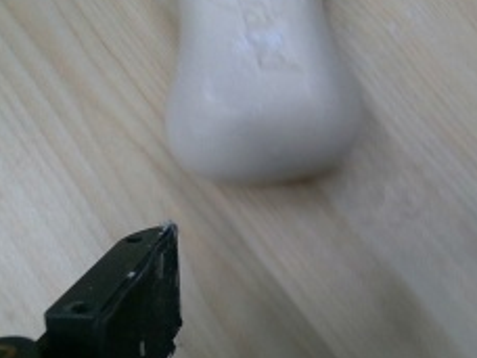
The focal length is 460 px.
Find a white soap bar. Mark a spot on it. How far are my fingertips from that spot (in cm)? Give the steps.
Where the fingertips would meet: at (325, 254), depth ≈ 11.2 cm
White soap bar: at (264, 103), depth ≈ 10.9 cm
Ahead = object depth - fingertip depth = 10.9 - 11.2 = -0.3 cm
Right of the fingertips ≈ -1.5 cm
Down from the fingertips ≈ -3.6 cm
Straight-line distance = √(ahead² + right² + down²) = √((-0.3)² + (-1.5)² + (-3.6)²) = 3.9 cm
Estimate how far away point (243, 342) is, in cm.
12.8
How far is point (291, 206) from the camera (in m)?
0.14
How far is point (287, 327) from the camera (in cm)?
12.9
